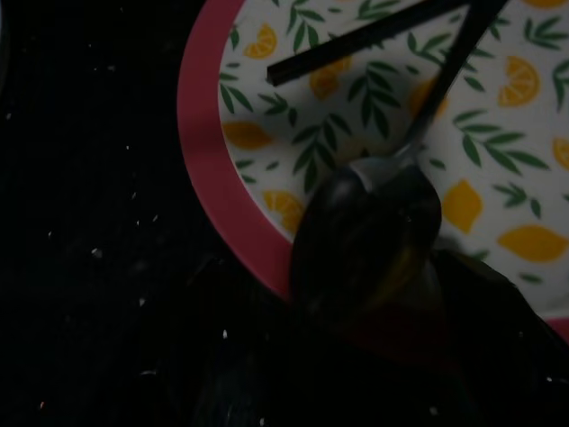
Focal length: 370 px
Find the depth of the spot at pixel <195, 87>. I'd say 5.7 in.
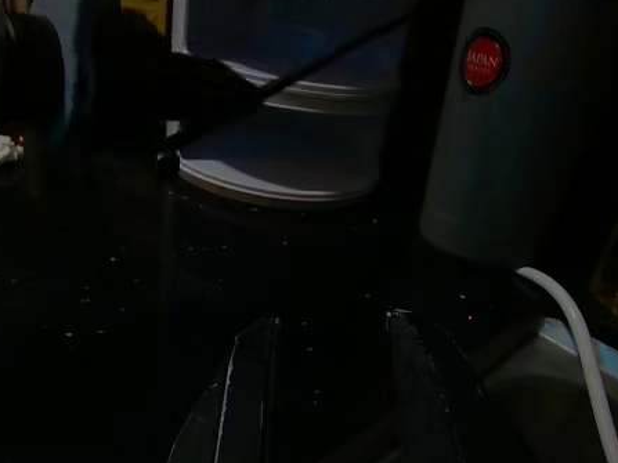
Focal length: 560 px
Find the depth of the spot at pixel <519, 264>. I'd say 17.5 in.
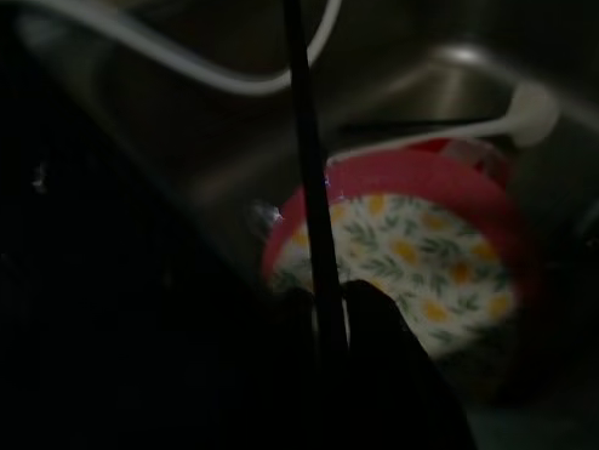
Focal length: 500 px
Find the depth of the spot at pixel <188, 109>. I'd say 14.5 in.
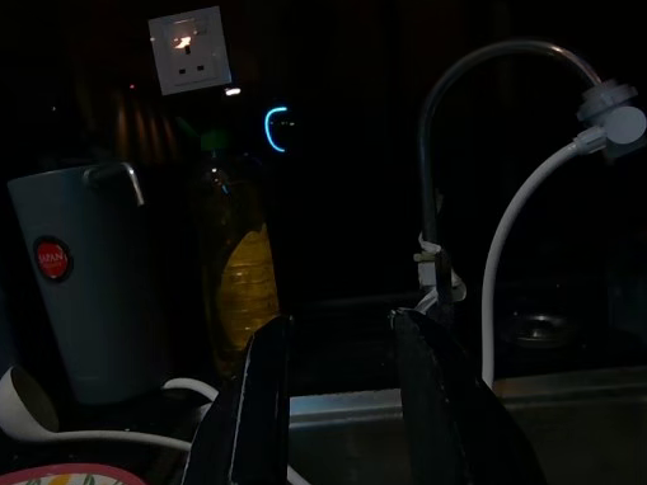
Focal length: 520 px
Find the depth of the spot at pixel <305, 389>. I'd say 19.2 in.
